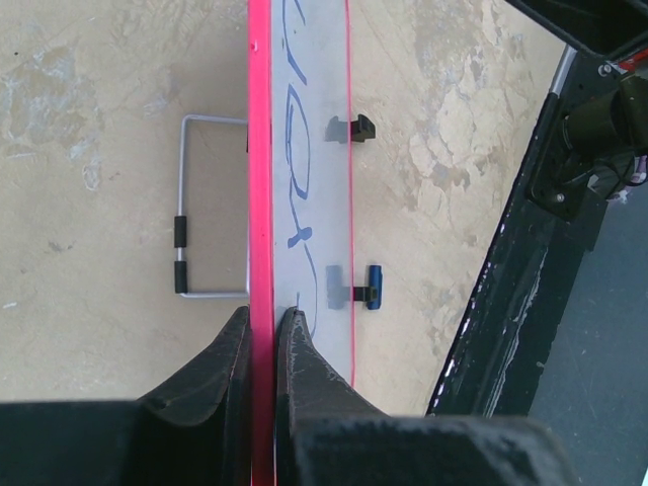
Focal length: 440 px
1. Where along the depth axis is the spot at pixel (606, 182), counting from the camera?
Depth: 0.522 metres.
2. From where this photo was taken, how far away is the spot at pixel (56, 113)?
Around 0.322 metres.
3. Distance between the spot at pixel (56, 113) and the spot at pixel (209, 33) please
~0.143 metres
4. How far is the spot at pixel (536, 439) from me, looking through this camera?
Somewhere near 0.034 metres.
5. Give me the depth of the spot at pixel (102, 370).
It's 0.326 metres away.
6. For this image, is the spot at pixel (417, 129) less than 0.3 metres away from the camera?
No.
7. what is distance of the spot at pixel (272, 325) to the camera
Estimated at 0.117 metres.
